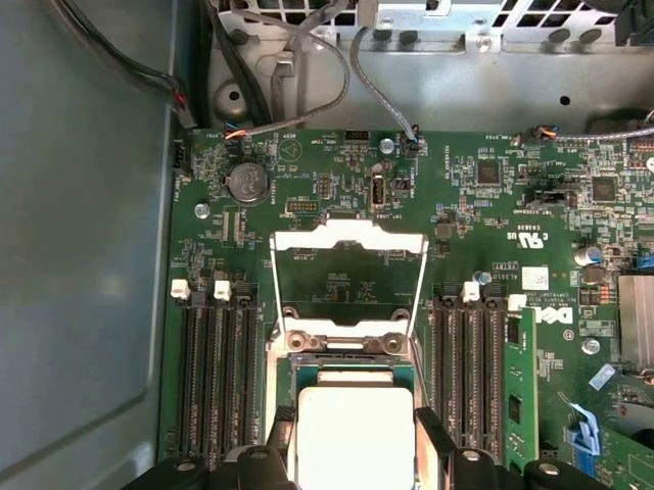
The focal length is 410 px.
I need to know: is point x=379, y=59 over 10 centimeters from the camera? yes
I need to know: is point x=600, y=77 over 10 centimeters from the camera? yes
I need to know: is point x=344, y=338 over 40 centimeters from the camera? no
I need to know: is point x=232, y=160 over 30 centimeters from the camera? no
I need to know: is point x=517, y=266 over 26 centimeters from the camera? no
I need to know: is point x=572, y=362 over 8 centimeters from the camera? yes
